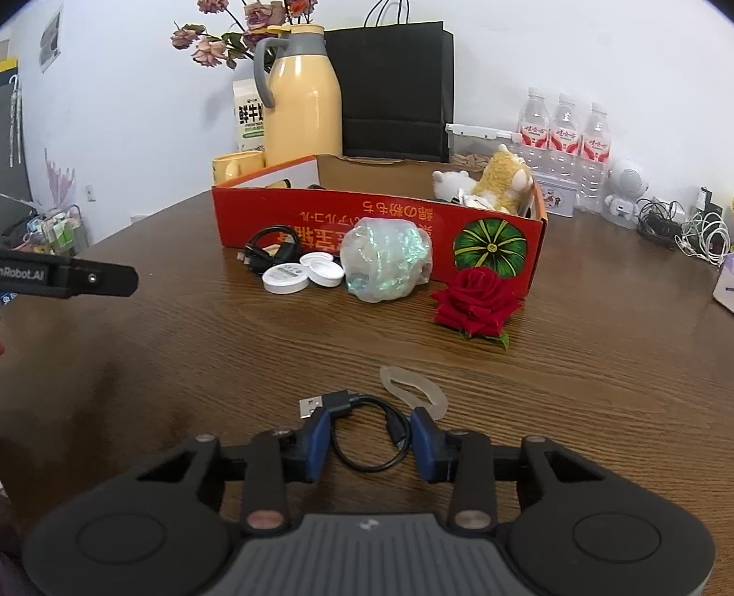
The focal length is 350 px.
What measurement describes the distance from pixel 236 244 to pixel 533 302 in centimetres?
30.9

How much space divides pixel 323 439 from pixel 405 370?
3.83 inches

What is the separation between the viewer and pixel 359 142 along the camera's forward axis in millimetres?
650

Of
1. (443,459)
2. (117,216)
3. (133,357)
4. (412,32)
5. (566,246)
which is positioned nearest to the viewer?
(443,459)

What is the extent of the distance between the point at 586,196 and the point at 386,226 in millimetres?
548

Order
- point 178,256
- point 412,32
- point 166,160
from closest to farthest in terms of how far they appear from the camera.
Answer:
point 178,256, point 412,32, point 166,160

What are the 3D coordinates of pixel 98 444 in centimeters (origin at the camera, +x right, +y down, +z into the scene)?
(-15.5, 7.9, 14.6)

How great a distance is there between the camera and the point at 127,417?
166 millimetres

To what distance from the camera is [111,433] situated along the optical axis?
0.15 metres

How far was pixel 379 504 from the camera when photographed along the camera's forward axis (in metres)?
0.13

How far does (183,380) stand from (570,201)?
61.2cm

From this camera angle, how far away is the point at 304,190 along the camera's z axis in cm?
30.3

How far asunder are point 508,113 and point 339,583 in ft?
2.50

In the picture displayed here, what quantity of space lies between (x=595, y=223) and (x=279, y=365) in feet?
1.93

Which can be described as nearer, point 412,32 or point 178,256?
point 178,256

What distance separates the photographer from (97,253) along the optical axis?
41.5cm

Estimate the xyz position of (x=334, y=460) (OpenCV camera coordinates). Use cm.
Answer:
(-1.6, 7.6, 15.3)

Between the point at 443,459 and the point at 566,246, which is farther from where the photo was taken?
the point at 566,246

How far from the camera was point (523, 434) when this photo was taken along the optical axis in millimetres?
161

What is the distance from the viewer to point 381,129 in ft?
2.03

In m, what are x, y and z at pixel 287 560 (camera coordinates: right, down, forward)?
(-0.012, 0.039, 0.042)

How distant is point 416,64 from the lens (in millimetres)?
531

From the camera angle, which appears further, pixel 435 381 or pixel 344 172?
pixel 344 172
